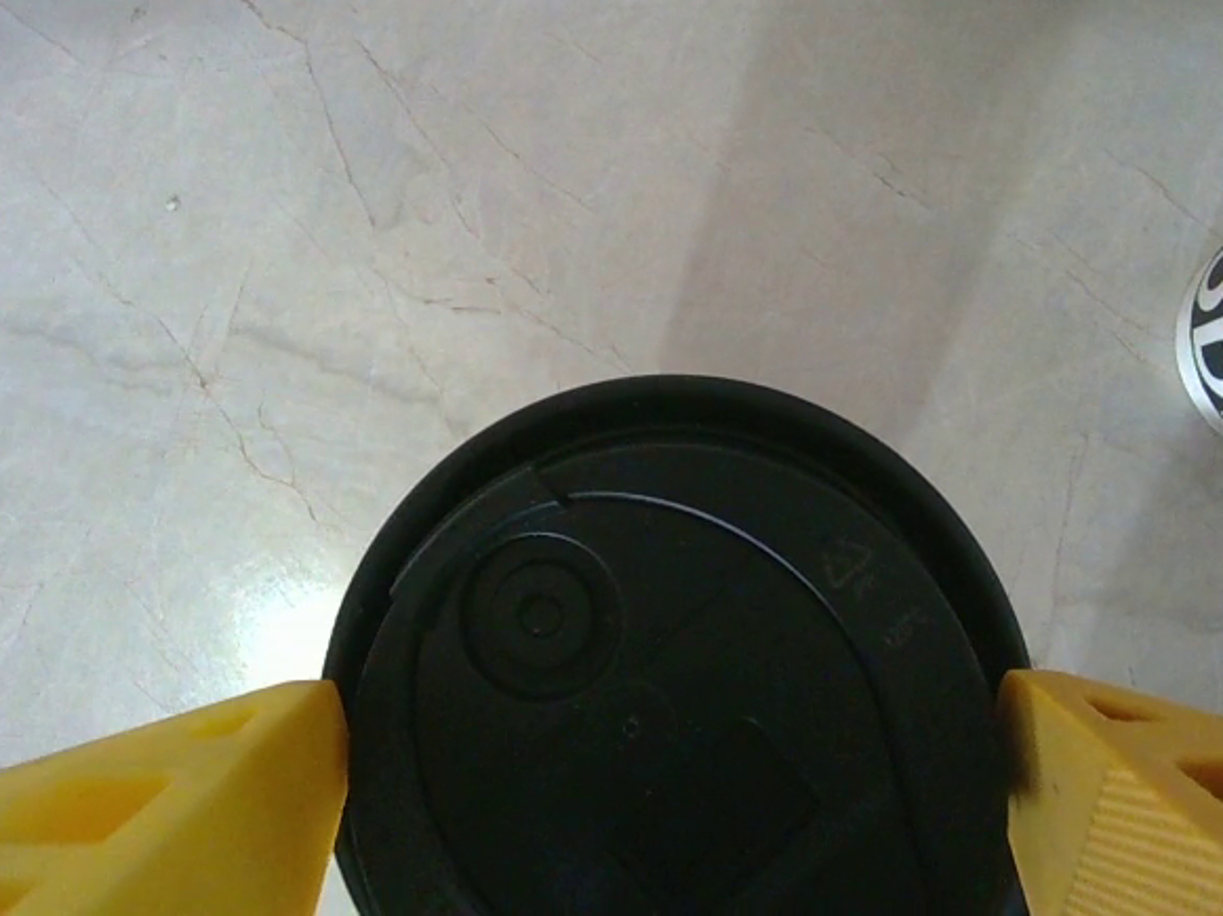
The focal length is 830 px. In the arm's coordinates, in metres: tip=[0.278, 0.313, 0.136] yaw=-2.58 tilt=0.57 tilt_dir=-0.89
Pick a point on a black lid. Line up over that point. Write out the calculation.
Black lid: pixel (670, 653)
Where the gripper would land: (666, 725)
Offset right in the image ≈ 0.001 m
Offset up in the image ≈ 0.009 m
Image right, in the arm's axes = (cos(yaw), sin(yaw)) = (cos(-2.58), sin(-2.58)) = (-0.846, -0.533)
Image up, in the arm's axes = (-sin(yaw), cos(yaw)) = (0.533, -0.846)
Move = offset right · image right + offset up · image up = 0.001 · (-0.846, -0.533) + 0.009 · (0.533, -0.846) = (0.004, -0.008) m
Goal = tip + move = (0.278, 0.313) + (0.004, -0.008) = (0.282, 0.305) m
Distance to move = √(0.004² + (-0.008)²) = 0.009 m
Lined up to begin with (within 0.02 m)? 0.009 < 0.02, so yes
